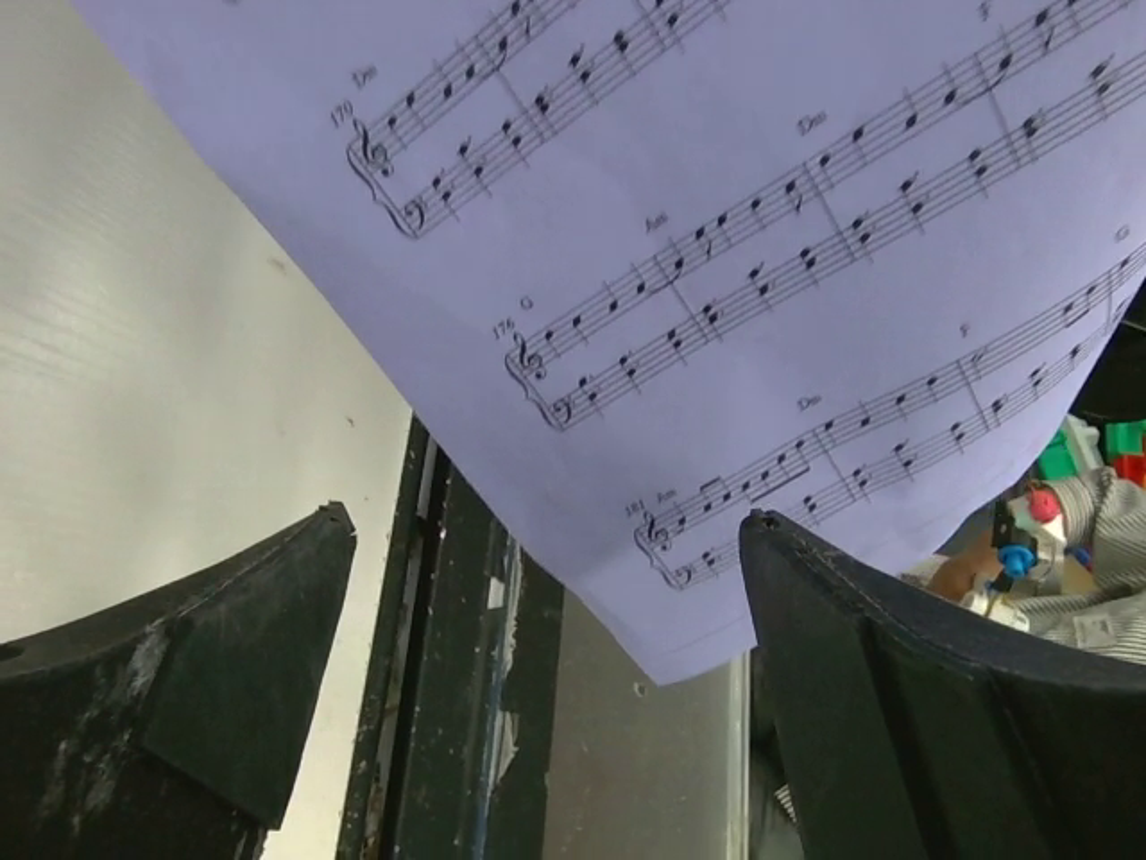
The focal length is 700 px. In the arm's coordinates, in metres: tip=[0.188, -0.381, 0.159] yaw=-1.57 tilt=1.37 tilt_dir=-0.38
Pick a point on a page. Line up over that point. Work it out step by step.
Page: pixel (690, 264)
Where the gripper would land: (155, 559)
Gap right in the picture ≈ -0.007 m (as if seen from straight overhead; perspective puts the point's pixel right of the landing spot)
Gap up in the picture ≈ 0.049 m
Picture right, in the arm's axes = (cos(yaw), sin(yaw)) = (cos(-1.57), sin(-1.57)) = (0.001, -1.000)
Picture up, in the arm's axes = (-sin(yaw), cos(yaw)) = (1.000, 0.001)
Move = gap right × picture right + gap up × picture up = -0.007 × (0.001, -1.000) + 0.049 × (1.000, 0.001) = (0.049, 0.007) m
Target = tip + move = (0.188, -0.381) + (0.049, 0.007) = (0.237, -0.374) m
Distance to move = √(0.049² + 0.007²) = 0.049 m
Lined up before moving (within 0.02 m)? 0.049 ≥ 0.02, so no
